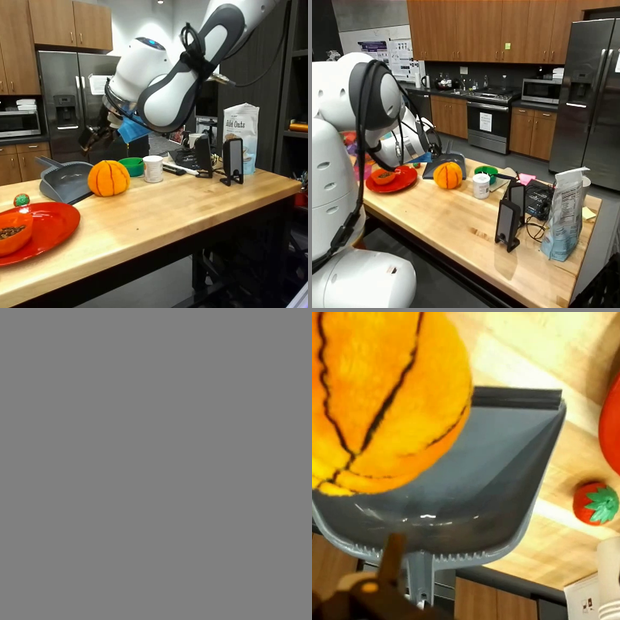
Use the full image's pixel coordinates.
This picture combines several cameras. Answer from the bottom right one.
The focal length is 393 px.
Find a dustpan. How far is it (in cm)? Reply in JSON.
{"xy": [475, 484], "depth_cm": 41.4}
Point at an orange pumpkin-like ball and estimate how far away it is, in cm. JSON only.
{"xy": [358, 398], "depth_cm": 19.9}
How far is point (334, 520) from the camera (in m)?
0.408
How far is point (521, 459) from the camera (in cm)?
37.0
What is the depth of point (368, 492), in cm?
25.5
